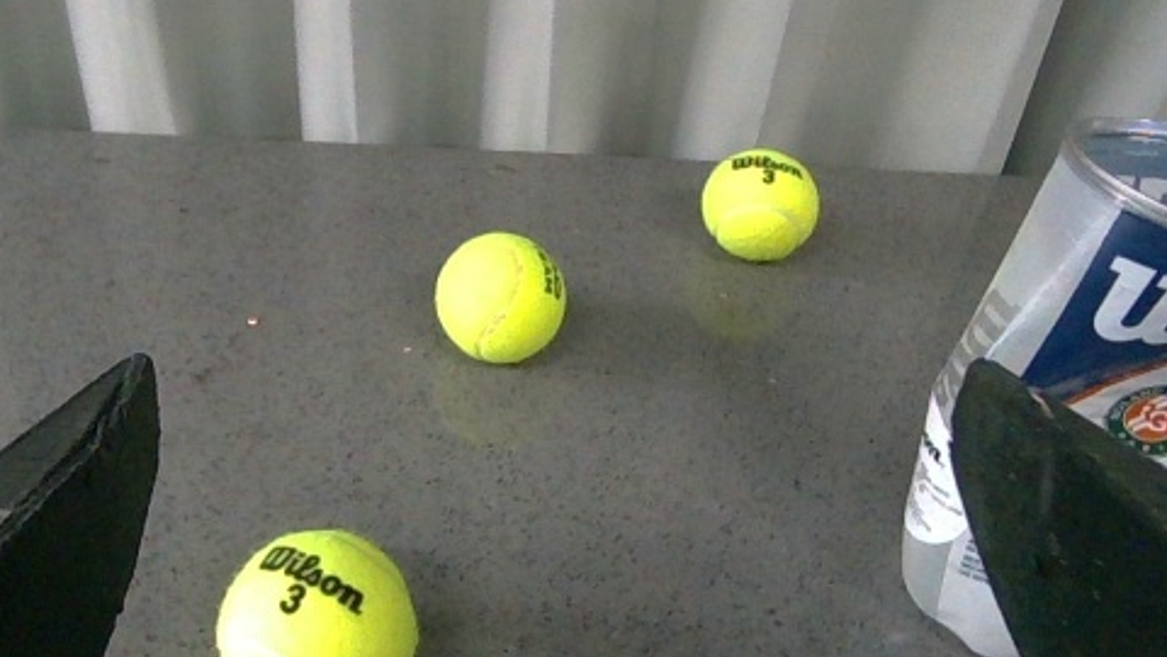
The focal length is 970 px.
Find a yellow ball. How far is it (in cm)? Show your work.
Location: (317, 624)
Edges: (217, 637), (416, 637)
Apparent size = 416 - 217 = 199 px
True size ~ 6.7 cm
Depth = focal length * true size / apparent size = 970 * 6.7 / 199 = 32.7 cm
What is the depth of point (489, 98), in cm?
70.1
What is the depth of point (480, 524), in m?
0.42
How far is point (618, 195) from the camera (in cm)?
67.2
